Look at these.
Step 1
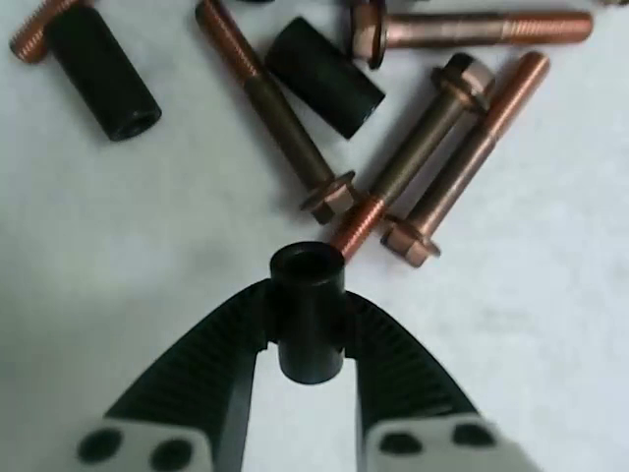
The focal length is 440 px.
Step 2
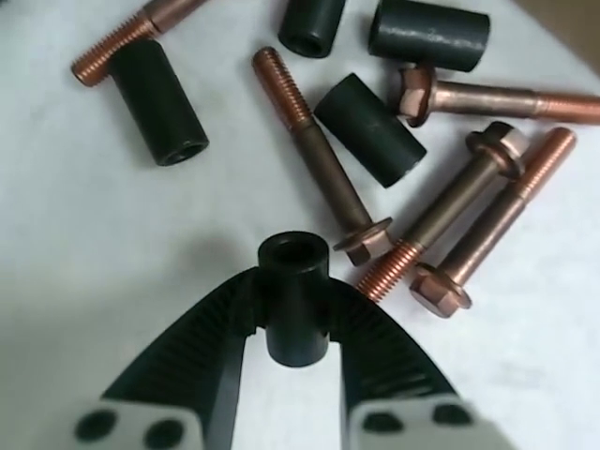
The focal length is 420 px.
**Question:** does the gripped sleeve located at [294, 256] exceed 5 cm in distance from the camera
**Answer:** yes

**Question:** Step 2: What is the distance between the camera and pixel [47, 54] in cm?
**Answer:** 14.2

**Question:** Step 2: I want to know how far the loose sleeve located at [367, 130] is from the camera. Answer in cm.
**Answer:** 13.3

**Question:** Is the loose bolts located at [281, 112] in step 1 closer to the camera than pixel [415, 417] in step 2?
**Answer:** no

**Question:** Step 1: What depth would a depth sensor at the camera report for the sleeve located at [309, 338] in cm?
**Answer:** 11.9

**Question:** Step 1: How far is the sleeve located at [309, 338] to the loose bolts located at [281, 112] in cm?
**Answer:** 6.8

